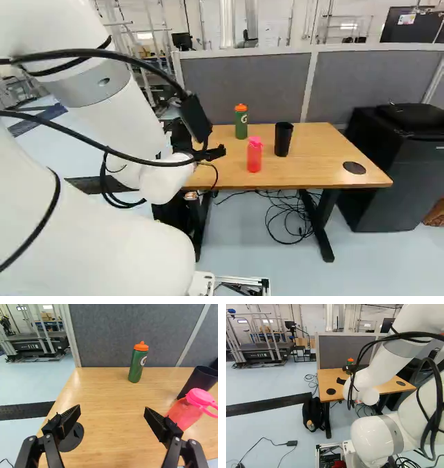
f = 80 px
Of the pink bottle seen at column 184, row 413 and the bench seen at column 105, row 416, the camera is closer to the pink bottle.
Of the green bottle seen at column 136, row 367 and the surface at column 167, row 379, the camera is closer to the green bottle seen at column 136, row 367.
Of the wall panel seen at column 136, row 324 and the surface at column 87, row 442, the camera is closer to the surface at column 87, row 442.
Of the surface at column 114, row 308 and the surface at column 58, row 402, the camera is closer to the surface at column 58, row 402.
